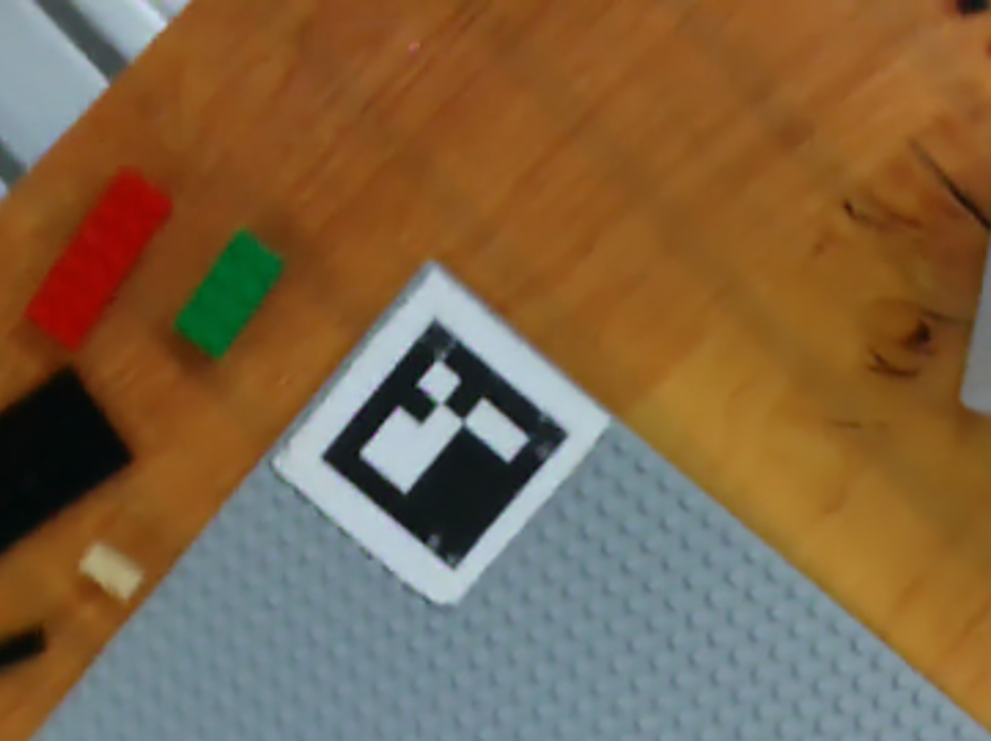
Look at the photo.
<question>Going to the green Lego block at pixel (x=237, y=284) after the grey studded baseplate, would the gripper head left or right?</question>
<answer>Left.</answer>
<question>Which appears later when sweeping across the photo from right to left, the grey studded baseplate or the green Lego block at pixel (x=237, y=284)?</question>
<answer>The green Lego block.</answer>
